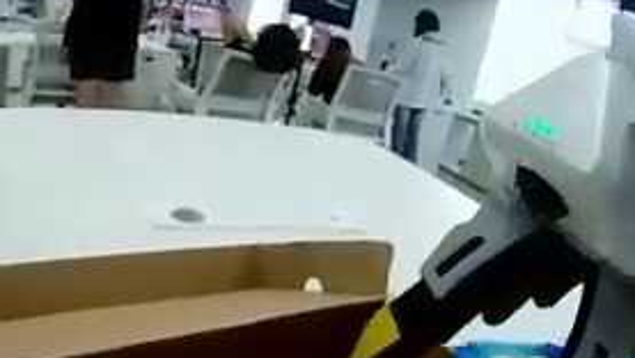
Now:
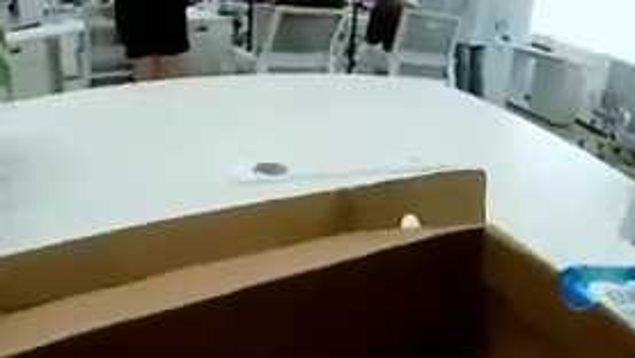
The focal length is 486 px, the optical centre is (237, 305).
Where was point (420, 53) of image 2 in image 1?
[359, 110]
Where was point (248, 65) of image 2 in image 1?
[188, 103]
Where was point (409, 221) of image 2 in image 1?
[312, 285]
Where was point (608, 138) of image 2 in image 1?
hidden
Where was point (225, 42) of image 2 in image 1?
[170, 75]
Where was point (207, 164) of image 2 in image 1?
[128, 202]
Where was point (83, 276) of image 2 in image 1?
out of view
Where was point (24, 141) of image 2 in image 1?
out of view
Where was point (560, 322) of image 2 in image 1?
out of view
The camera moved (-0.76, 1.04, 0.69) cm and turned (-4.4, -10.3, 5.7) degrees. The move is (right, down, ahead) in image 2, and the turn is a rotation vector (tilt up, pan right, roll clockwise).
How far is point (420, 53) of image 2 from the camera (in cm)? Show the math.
Same point in image 1: (359, 110)
Lens distortion: too large to triangulate
Depth by eye ≈ 274.7 cm
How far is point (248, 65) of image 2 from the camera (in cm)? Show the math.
Same point in image 1: (188, 103)
Lens distortion: too large to triangulate
Depth by eye ≈ 252.2 cm
